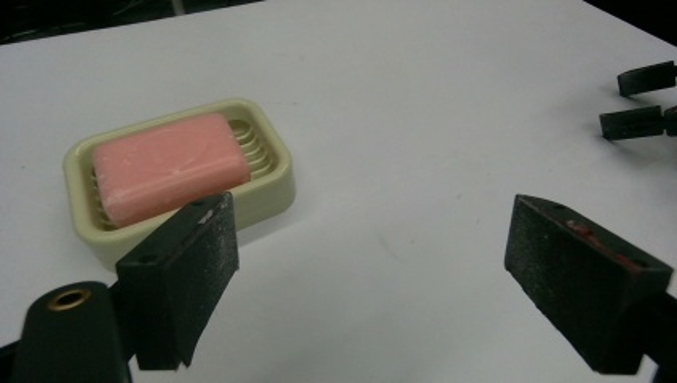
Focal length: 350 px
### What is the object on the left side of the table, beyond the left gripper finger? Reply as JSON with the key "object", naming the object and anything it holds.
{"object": "soap dish holding a bar of soap"}

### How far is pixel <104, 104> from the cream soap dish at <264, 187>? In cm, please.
17.4 centimeters

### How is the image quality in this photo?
Slightly soft and grainy

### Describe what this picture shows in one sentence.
A pink bar of soap sits in a cream dish on a white table, with dark gripper fingers in the foreground and two more dark finger-like parts at the upper right.

